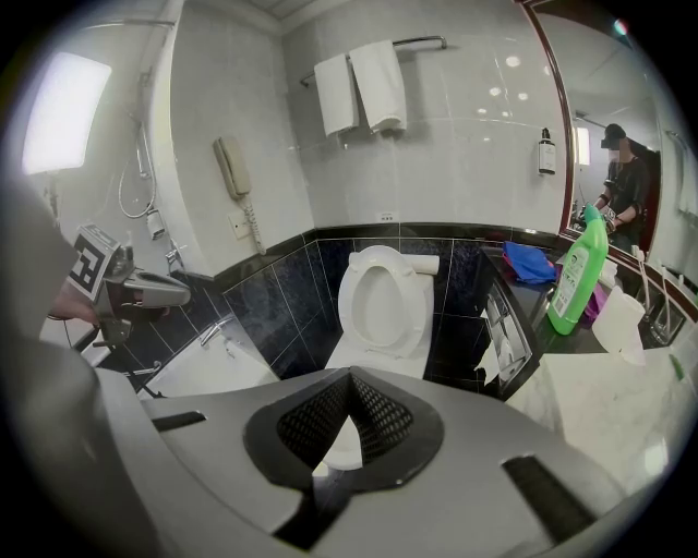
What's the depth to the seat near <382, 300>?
64.1 centimeters
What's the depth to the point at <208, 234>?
41.2 centimeters
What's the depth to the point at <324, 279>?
102.7 centimeters
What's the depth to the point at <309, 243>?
86.1 centimeters
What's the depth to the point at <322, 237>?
88.8 centimeters
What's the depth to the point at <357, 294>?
64.1 centimeters
